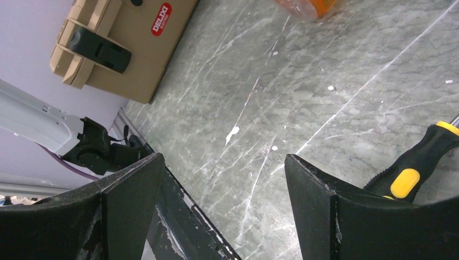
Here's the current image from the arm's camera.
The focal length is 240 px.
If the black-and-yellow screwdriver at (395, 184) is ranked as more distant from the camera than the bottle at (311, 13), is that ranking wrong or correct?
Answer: wrong
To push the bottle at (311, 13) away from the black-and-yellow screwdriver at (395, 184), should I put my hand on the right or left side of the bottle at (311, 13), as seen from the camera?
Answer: right
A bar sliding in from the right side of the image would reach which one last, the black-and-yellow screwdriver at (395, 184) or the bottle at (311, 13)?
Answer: the bottle
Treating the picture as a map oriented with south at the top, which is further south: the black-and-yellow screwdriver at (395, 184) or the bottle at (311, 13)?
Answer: the bottle
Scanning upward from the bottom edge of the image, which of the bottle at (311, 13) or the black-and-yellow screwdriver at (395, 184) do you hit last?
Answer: the bottle
